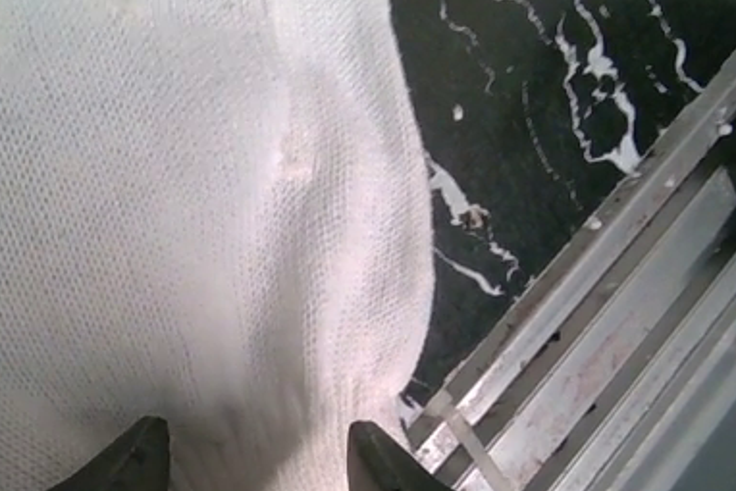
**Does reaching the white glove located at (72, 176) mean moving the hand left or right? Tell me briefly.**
Left!

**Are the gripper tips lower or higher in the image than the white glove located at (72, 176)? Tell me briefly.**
In the image, the gripper tips appear lower than the white glove located at (72, 176).

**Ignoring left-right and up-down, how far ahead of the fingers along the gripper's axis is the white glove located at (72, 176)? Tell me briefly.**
3.0 centimetres or so.

